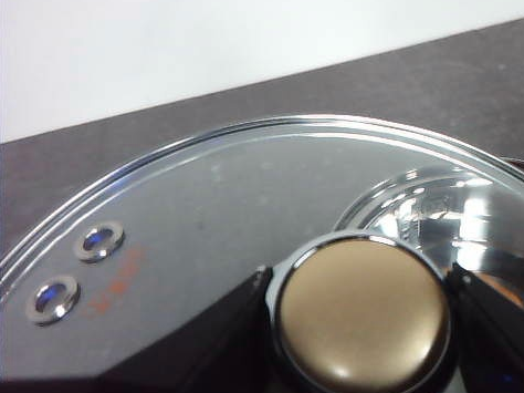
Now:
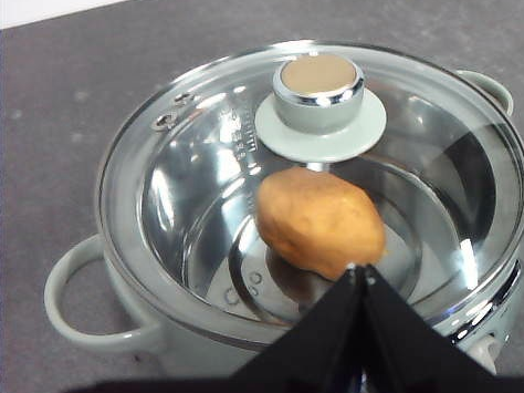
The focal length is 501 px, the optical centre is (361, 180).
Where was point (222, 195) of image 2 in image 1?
hidden
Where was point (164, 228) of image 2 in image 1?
hidden
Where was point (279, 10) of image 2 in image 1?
[428, 87]
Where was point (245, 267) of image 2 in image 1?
hidden
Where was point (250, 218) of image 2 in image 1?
hidden
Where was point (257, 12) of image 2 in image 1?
[408, 88]
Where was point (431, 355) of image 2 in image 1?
on the gripper
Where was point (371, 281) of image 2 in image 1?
on the gripper
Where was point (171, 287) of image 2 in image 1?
hidden
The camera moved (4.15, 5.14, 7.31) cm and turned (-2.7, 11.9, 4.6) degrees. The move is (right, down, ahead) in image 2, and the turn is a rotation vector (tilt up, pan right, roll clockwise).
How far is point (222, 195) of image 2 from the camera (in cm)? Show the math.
Match in image 1: hidden, so can't triangulate
Depth by eye ≈ 36.1 cm
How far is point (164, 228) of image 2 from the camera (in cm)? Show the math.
Match in image 1: hidden, so can't triangulate
Depth by eye ≈ 29.8 cm
